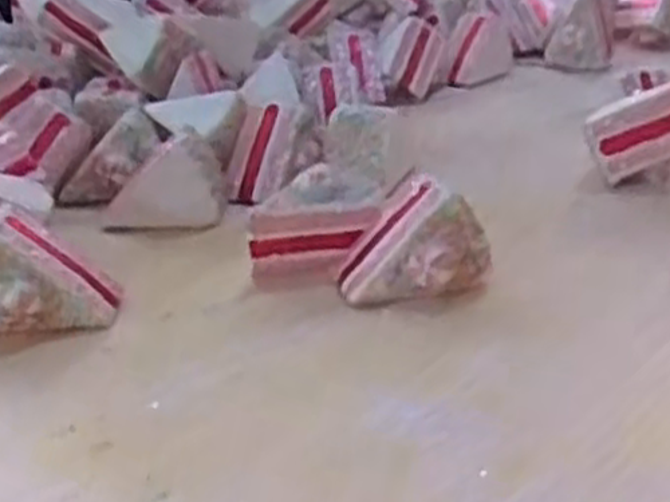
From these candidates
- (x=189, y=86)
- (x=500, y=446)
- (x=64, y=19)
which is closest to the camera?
(x=500, y=446)

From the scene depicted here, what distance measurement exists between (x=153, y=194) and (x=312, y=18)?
16.38 inches

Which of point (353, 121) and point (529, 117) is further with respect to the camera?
point (529, 117)

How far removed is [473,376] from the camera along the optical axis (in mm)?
532

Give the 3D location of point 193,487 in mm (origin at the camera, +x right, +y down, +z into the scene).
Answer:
(-61, 103, 446)

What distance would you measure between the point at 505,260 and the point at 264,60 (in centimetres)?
38.8

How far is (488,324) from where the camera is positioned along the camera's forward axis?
580mm

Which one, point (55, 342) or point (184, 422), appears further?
point (55, 342)

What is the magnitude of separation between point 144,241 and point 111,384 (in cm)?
20.0

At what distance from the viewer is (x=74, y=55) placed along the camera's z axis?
0.950 m

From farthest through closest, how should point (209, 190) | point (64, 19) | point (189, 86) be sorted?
point (64, 19) > point (189, 86) > point (209, 190)

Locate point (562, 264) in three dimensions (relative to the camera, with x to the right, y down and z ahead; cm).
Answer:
(13.9, 0.8, 63.9)

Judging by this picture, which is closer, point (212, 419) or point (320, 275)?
point (212, 419)

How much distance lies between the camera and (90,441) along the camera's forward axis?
1.605 feet

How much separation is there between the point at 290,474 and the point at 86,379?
14.0cm

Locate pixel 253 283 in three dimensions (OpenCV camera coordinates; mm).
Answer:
(-51, 20, 645)

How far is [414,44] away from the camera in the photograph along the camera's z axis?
1.049 meters

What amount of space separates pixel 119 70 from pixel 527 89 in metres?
0.414

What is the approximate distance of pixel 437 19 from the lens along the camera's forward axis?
1118mm

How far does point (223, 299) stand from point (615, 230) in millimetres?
278

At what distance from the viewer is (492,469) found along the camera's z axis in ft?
1.499

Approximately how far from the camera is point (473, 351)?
1.819 ft

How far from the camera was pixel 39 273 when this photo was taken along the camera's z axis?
58.0cm
